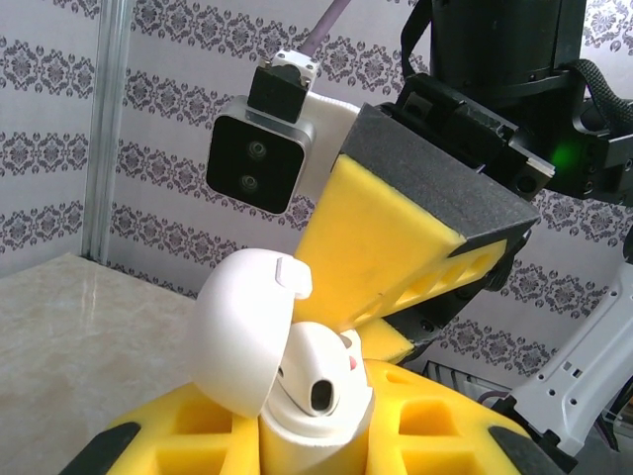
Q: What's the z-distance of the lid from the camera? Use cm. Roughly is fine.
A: 6 cm or so.
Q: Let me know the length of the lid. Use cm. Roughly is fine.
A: close to 3 cm
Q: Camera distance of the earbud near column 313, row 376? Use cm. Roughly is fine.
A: Around 6 cm.
